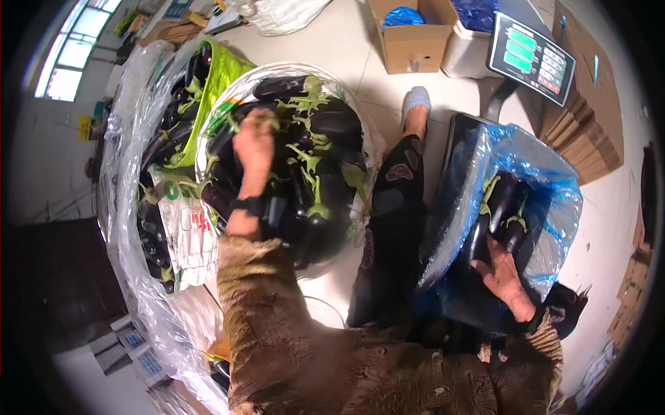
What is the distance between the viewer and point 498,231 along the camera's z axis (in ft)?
1.22

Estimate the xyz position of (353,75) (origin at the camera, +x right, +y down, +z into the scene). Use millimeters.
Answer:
(73, -446, 698)

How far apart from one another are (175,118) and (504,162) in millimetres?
1054

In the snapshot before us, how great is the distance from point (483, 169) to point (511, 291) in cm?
21.6

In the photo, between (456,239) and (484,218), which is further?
(484,218)

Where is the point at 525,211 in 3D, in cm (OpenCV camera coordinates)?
(44.7, 3.6, 34.5)

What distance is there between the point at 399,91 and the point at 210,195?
0.67 metres

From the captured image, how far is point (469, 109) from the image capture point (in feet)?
1.90

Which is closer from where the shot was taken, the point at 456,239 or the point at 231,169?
the point at 456,239

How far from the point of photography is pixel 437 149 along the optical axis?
2.038 ft

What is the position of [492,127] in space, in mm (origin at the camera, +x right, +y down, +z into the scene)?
(255, -109, 259)

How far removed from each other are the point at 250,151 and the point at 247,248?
173 millimetres

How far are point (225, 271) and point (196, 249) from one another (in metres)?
0.54

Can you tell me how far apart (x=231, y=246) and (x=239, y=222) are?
0.04 metres

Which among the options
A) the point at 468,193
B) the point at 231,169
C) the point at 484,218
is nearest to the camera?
the point at 468,193

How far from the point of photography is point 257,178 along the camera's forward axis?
0.36m

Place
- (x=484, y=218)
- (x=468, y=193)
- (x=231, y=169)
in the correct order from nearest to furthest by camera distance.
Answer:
(x=468, y=193) → (x=484, y=218) → (x=231, y=169)

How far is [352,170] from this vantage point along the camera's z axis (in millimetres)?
391

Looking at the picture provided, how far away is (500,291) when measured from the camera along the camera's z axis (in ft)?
0.82

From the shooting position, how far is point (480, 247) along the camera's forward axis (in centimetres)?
35.2

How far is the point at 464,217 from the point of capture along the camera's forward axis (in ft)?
0.99

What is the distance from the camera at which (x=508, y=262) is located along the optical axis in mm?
267
